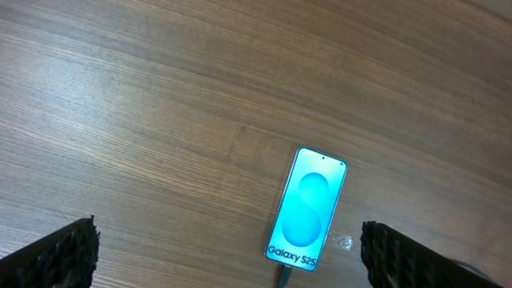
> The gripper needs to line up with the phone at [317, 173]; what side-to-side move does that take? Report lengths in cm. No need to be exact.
Right: 10 cm
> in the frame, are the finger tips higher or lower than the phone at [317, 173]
Lower
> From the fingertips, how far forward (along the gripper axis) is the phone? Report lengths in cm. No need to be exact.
Approximately 23 cm
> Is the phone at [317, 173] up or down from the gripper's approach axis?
Down
